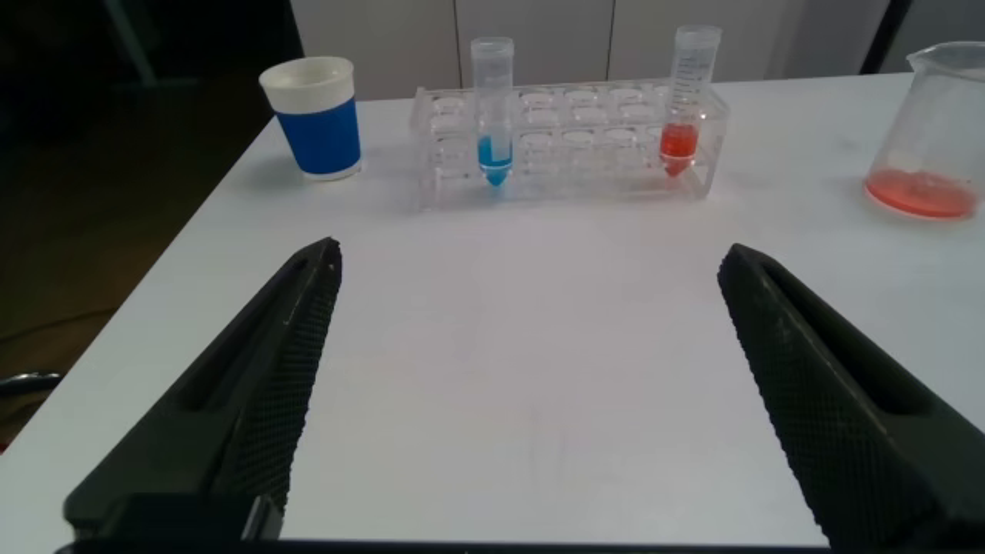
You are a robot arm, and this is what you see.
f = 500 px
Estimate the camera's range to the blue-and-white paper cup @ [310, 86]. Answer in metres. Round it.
From where the picture was taken, the blue-and-white paper cup @ [310, 86] is about 0.39 m away.
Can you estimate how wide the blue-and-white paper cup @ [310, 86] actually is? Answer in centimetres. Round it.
The estimated width of the blue-and-white paper cup @ [310, 86] is 6 cm.
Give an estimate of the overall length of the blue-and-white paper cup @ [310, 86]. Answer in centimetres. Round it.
In the real world, the longest dimension of the blue-and-white paper cup @ [310, 86] is about 11 cm.
